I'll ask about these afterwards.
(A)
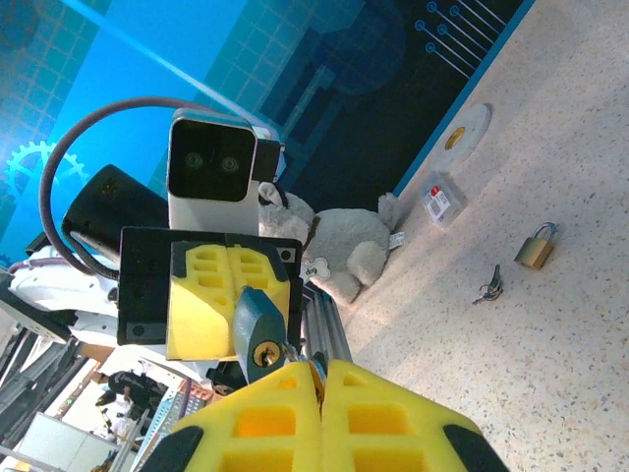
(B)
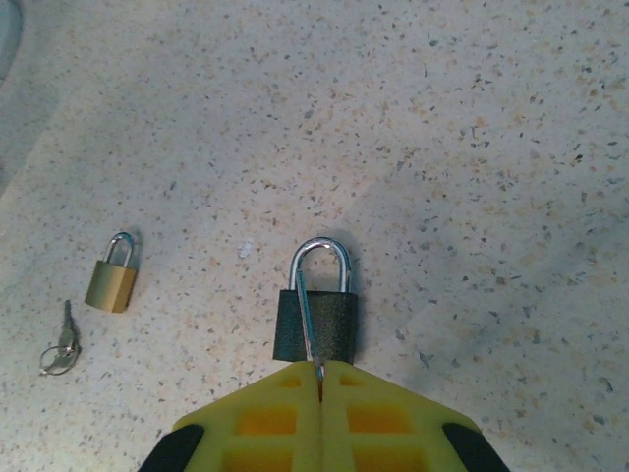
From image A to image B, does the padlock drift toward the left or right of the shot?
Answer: left
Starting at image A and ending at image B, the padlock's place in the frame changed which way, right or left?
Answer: left
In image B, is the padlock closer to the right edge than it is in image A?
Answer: no
